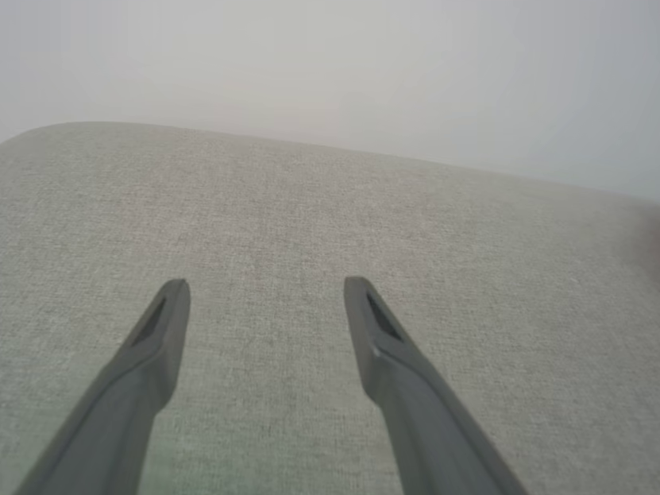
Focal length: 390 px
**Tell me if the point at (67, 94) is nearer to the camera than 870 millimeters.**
Yes

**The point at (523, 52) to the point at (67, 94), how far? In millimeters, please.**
Roughly 627 millimeters

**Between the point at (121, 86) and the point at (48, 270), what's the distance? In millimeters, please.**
Roughly 421 millimeters

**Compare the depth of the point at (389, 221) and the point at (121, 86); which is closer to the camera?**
The point at (389, 221)

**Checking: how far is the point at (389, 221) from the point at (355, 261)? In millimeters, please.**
Roughly 56 millimeters

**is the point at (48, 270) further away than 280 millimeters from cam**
No

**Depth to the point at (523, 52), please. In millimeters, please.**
Roughly 530 millimeters

